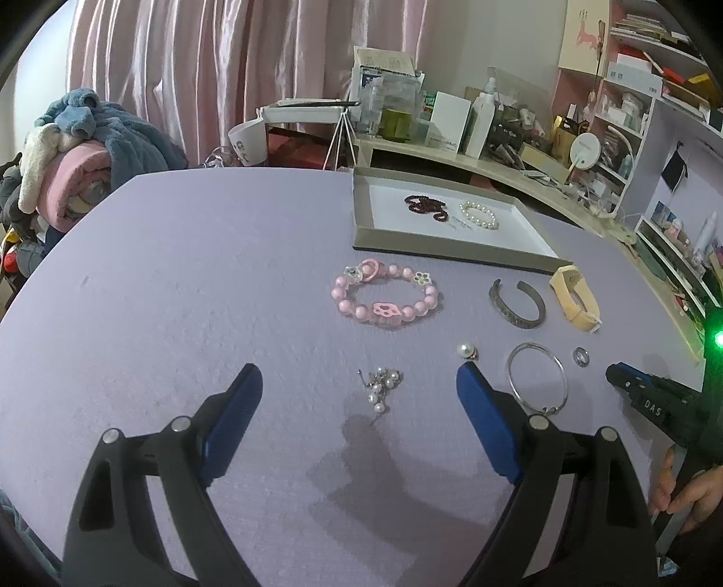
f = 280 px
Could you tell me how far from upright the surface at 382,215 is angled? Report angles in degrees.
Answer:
89°
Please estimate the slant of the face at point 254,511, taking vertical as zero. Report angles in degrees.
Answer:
90°
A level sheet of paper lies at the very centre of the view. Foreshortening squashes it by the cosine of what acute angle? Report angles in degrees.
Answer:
47°
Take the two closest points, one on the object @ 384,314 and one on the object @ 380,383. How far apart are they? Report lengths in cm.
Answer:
4cm
